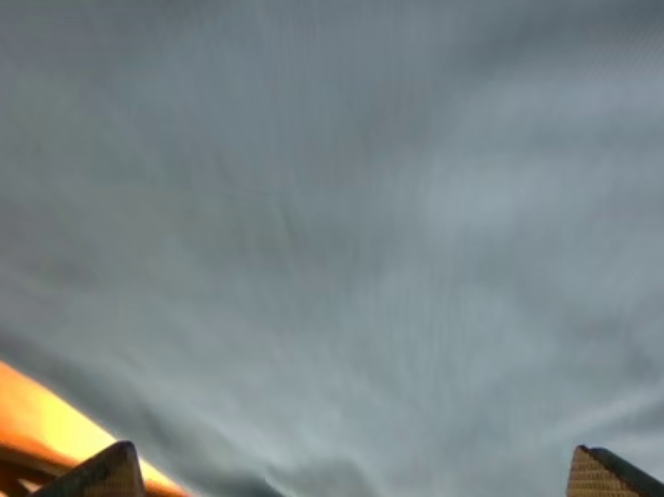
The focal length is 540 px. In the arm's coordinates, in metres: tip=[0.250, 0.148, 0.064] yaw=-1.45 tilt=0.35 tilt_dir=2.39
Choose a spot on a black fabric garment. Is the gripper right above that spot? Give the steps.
Black fabric garment: at (396, 230)
Where the gripper would land: (441, 236)
Gap right in the picture ≈ -0.013 m
Gap up in the picture ≈ 0.000 m
Picture right, in the arm's axes = (cos(yaw), sin(yaw)) = (cos(-1.45), sin(-1.45)) = (0.121, -0.993)
Picture up, in the arm's axes = (-sin(yaw), cos(yaw)) = (0.993, 0.121)
Move = gap right × picture right + gap up × picture up = -0.013 × (0.121, -0.993) + 0.000 × (0.993, 0.121) = (-0.002, 0.013) m
Goal = tip + move = (0.250, 0.148) + (-0.002, 0.013) = (0.248, 0.161) m
Length of the move = √((-0.002)² + 0.013²) = 0.013 m
Lined up (within 0.02 m)? 0.013 < 0.02, so yes
